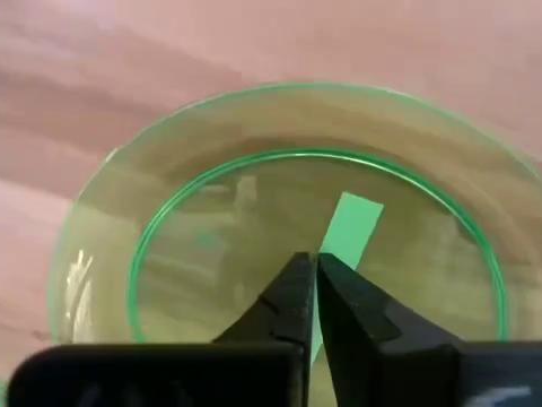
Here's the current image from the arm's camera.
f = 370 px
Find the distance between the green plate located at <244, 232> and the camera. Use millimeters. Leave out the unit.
114
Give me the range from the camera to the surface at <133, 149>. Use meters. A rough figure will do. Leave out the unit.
0.11
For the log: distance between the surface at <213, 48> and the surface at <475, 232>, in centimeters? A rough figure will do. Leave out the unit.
9
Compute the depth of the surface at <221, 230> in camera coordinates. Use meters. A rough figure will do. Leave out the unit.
0.12
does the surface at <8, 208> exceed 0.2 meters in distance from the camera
nope
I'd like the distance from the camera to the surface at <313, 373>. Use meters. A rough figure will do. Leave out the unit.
0.13
